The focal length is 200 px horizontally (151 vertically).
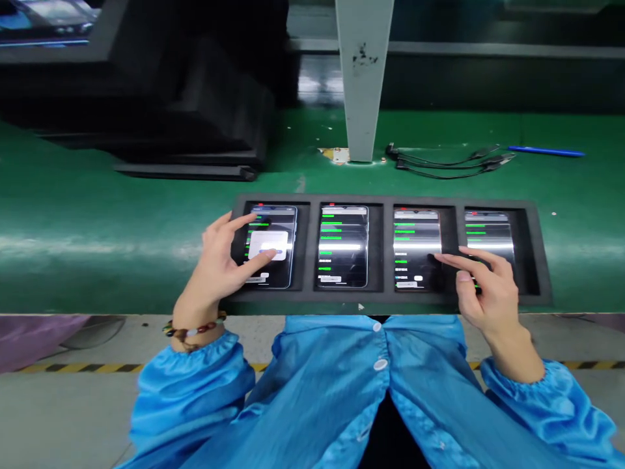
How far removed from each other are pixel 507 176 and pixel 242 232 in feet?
1.583

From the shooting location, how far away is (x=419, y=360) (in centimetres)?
25.7

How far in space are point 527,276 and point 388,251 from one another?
23.2 centimetres

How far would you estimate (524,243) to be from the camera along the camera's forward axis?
25.5 centimetres

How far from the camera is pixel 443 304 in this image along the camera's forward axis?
0.273 m

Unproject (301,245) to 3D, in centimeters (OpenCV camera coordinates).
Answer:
(-1.5, 2.2, 34.2)

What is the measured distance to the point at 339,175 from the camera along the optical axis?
364mm

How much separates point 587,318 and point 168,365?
5.395 feet

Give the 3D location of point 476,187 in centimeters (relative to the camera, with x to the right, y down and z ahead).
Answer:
(29.6, -11.5, 30.7)

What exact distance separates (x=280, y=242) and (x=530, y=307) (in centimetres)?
42.1

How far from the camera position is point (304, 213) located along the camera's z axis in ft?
1.160

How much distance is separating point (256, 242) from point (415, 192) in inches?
11.54

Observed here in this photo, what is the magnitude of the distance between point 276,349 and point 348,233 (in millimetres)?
411

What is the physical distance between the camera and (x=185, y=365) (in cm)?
29.4

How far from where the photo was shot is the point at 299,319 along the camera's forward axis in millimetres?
503

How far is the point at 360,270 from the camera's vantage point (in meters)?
0.303

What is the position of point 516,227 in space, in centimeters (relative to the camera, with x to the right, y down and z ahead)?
(33.2, -1.5, 26.2)

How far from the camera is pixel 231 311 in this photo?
1.179 ft
